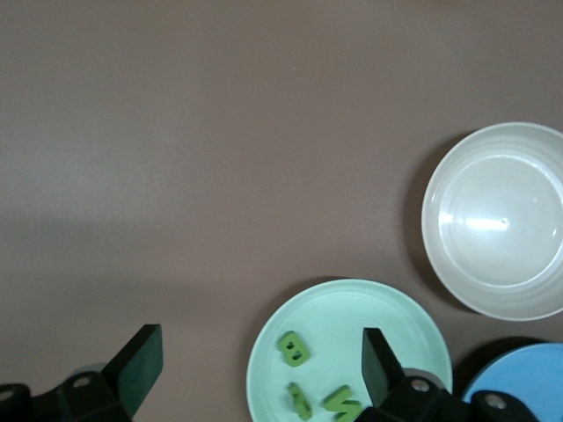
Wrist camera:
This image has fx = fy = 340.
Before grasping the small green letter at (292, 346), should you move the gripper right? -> yes
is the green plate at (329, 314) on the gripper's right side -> yes
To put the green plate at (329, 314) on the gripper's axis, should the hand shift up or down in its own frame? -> down
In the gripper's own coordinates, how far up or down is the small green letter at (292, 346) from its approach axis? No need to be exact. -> down 85 mm
